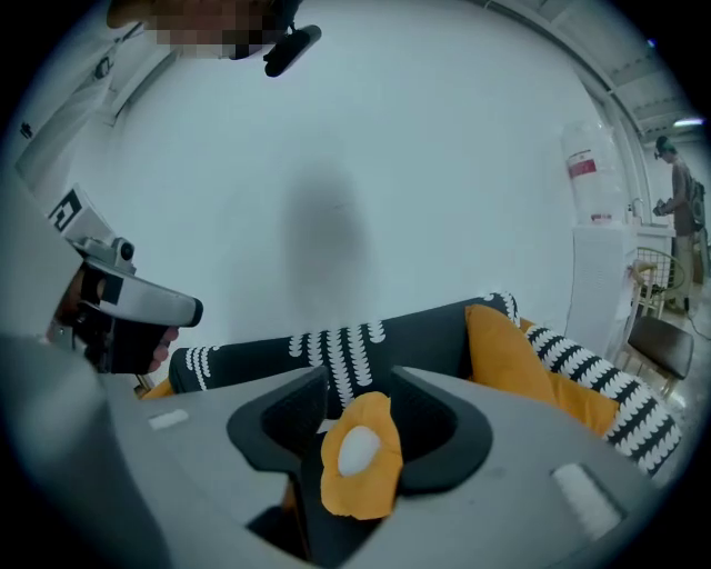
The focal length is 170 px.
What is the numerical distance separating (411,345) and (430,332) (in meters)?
0.068

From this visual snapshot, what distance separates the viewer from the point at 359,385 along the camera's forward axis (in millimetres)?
466

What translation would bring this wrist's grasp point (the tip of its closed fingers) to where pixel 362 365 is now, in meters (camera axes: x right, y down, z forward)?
(0.033, 0.183, 0.361)

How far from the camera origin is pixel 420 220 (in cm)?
46.5

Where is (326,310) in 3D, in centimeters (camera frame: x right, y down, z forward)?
(-9.0, 8.2, 53.3)

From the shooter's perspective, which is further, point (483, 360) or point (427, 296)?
point (427, 296)

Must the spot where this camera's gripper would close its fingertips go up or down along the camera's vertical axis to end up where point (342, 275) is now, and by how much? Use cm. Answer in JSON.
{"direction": "up", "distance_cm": 8.5}

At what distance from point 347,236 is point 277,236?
0.225 meters

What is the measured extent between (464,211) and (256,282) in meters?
0.731

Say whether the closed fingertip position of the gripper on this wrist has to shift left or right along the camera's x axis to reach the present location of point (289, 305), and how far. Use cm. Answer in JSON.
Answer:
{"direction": "left", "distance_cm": 20.8}

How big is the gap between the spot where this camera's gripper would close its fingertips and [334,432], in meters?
0.404

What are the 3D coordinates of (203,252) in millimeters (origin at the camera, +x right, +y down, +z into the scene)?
(-584, -127, 517)

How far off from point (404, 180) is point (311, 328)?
1.824 ft

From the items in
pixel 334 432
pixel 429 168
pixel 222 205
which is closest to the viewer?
pixel 334 432

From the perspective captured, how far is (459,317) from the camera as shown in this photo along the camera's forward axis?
0.460 metres

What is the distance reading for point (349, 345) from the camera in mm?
480

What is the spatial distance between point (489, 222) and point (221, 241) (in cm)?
93.6

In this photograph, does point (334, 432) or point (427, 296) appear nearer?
point (334, 432)

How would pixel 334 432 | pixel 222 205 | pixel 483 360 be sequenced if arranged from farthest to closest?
pixel 222 205 → pixel 334 432 → pixel 483 360

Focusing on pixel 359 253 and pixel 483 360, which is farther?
pixel 359 253

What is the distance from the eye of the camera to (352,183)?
45.2cm

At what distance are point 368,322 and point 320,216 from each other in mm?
363

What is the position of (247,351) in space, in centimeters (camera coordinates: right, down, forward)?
(-39.2, 24.4, 53.2)

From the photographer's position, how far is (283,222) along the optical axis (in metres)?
0.485

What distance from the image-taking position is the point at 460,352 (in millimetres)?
435

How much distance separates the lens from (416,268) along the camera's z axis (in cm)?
49.5

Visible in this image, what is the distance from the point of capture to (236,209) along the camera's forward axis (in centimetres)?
48.1
